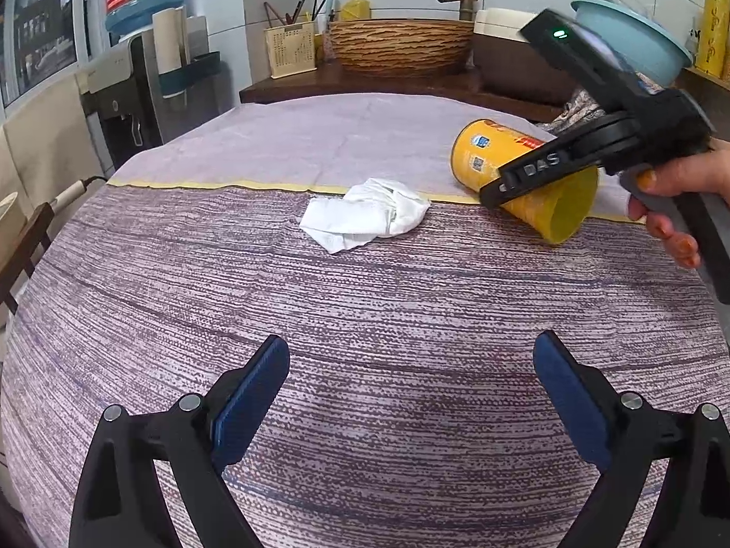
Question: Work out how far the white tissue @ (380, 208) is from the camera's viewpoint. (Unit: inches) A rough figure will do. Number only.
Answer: 9

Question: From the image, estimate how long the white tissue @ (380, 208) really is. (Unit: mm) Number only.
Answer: 96

